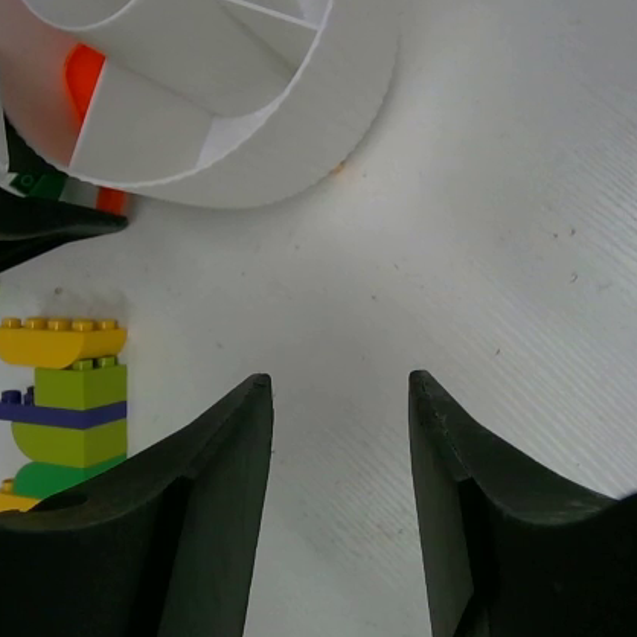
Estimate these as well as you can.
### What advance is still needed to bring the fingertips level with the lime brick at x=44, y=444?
6.0 cm.

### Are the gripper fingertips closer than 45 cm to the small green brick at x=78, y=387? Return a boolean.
True

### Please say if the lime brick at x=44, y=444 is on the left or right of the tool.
Left.

